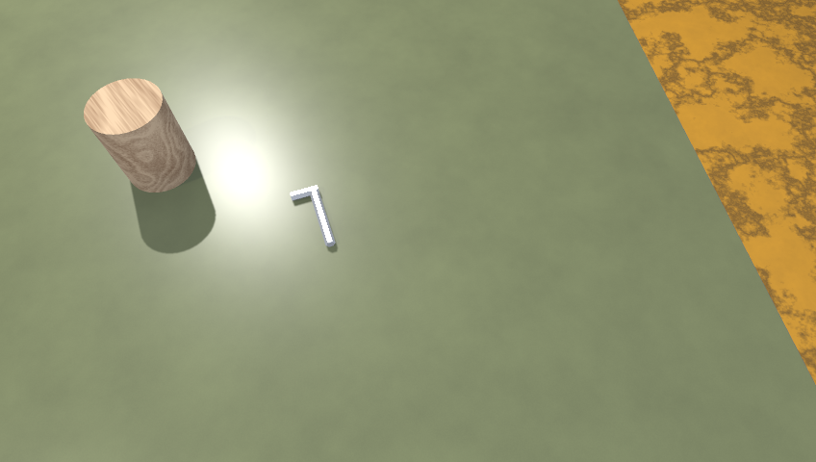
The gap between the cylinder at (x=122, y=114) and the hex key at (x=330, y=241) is 0.09 meters.
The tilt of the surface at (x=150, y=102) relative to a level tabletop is 0°.
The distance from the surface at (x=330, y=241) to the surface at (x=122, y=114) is 0.18 meters.
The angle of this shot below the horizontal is 59°.
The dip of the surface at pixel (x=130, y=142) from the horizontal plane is 90°.
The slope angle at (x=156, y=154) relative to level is 90°.
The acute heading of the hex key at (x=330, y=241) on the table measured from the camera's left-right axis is 71°.
